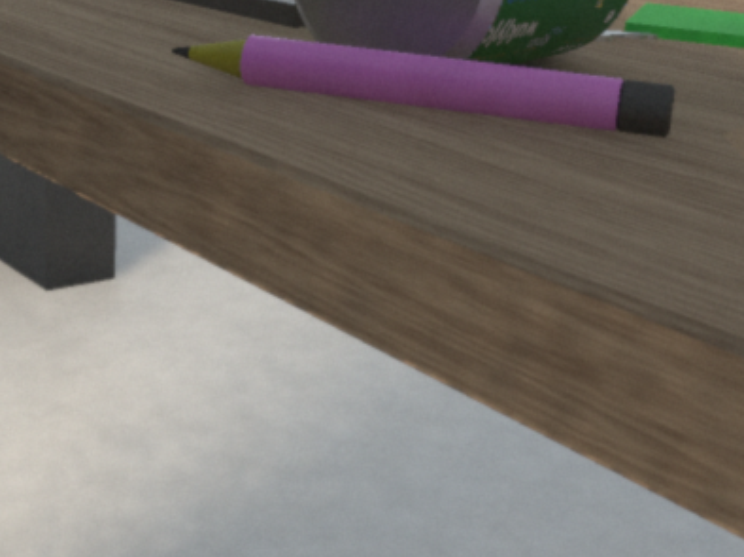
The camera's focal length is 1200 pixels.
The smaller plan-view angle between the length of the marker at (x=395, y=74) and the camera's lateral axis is 16 deg.
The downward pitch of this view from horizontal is 19 deg.
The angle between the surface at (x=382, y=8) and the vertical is 0 deg.
